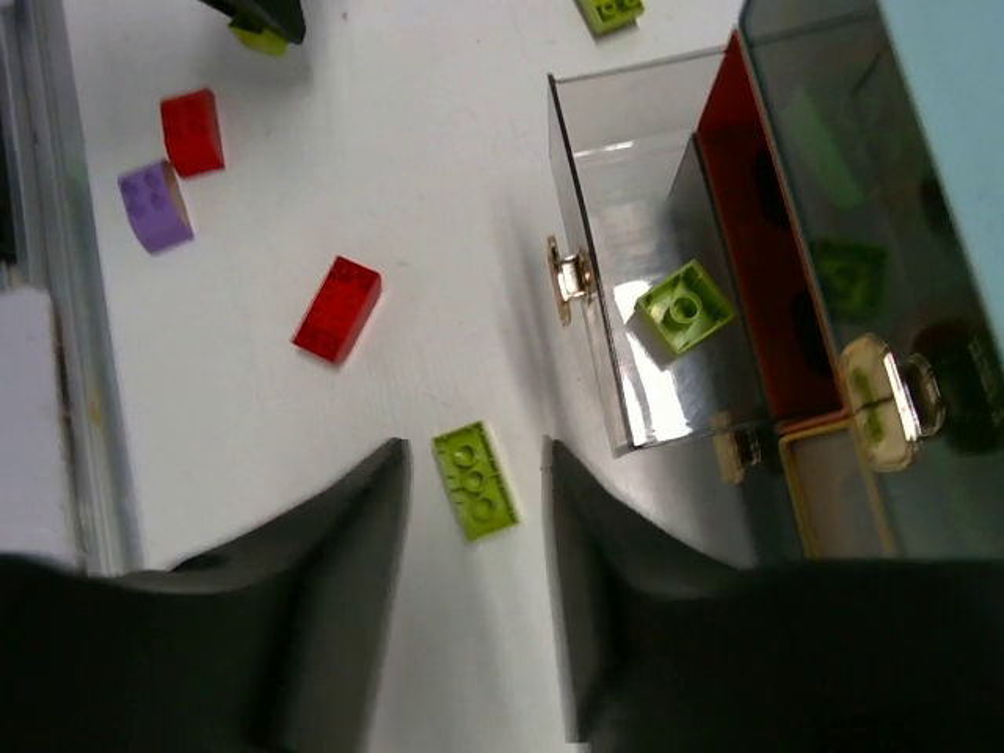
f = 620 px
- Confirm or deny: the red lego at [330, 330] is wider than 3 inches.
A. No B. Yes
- A.
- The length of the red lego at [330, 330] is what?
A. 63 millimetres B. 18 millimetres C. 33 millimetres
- A.
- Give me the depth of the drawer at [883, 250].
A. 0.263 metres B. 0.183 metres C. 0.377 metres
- B.
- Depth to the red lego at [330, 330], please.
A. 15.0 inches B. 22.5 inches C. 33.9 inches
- A.
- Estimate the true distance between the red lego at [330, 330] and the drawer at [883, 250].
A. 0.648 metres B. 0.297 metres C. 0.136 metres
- B.
